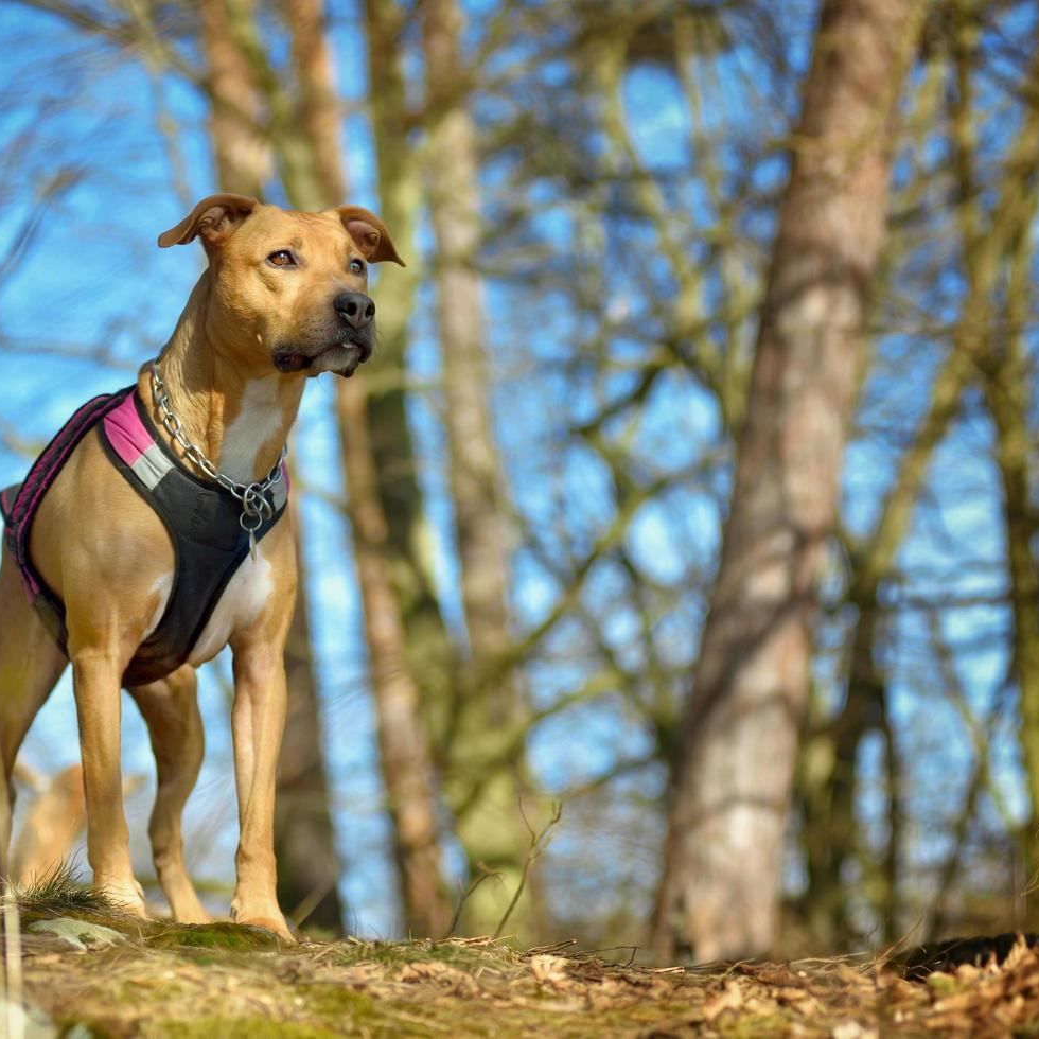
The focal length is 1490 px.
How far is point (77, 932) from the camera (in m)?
3.664
